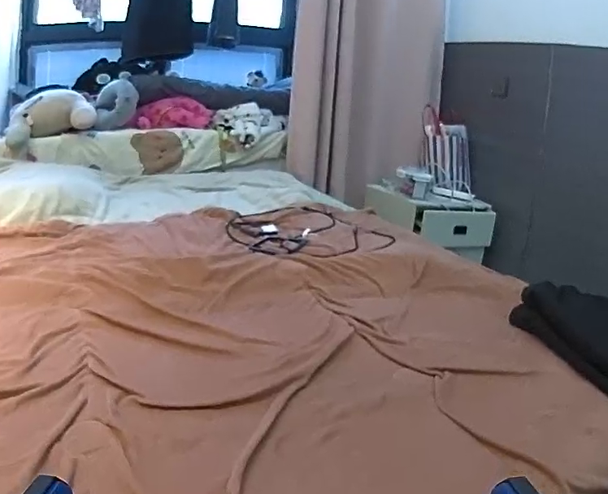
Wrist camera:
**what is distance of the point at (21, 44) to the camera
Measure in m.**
2.12 meters

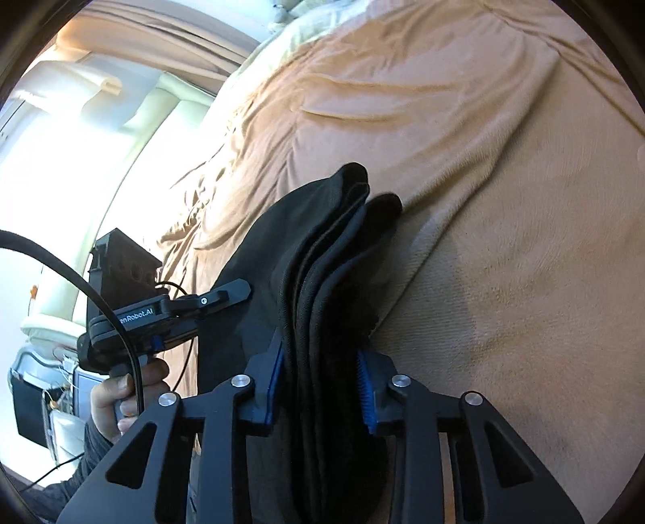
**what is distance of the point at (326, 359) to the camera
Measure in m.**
0.10 meters

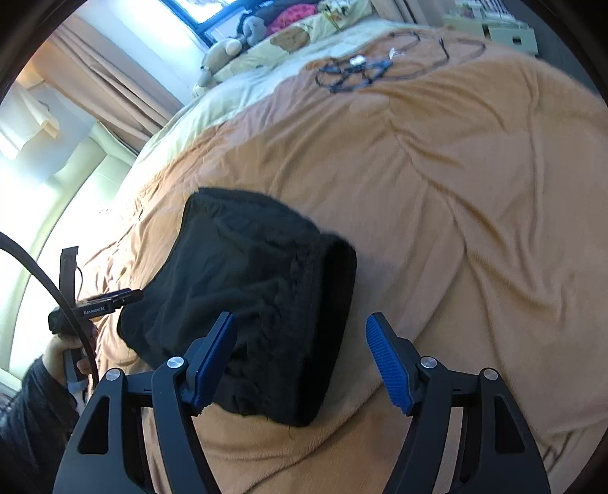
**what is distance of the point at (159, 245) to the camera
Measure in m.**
0.51 meters

